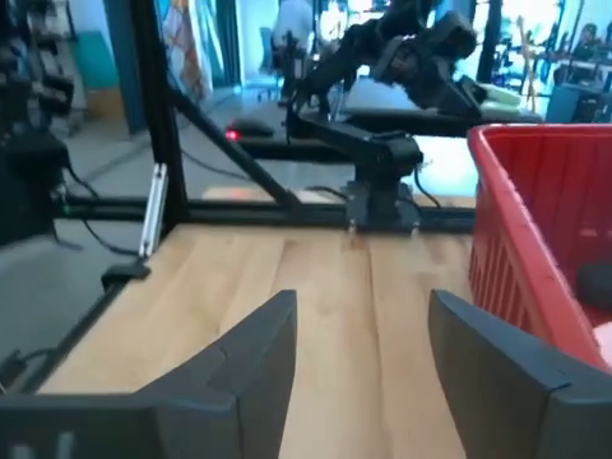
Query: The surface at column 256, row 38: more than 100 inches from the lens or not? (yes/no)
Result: Yes.
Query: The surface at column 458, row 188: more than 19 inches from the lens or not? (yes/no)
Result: Yes.
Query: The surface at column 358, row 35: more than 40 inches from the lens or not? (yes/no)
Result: No.
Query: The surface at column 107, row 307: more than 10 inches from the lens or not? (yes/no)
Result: Yes.
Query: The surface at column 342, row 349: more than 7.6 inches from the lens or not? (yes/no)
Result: Yes.
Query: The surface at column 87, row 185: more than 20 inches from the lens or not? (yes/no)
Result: Yes.
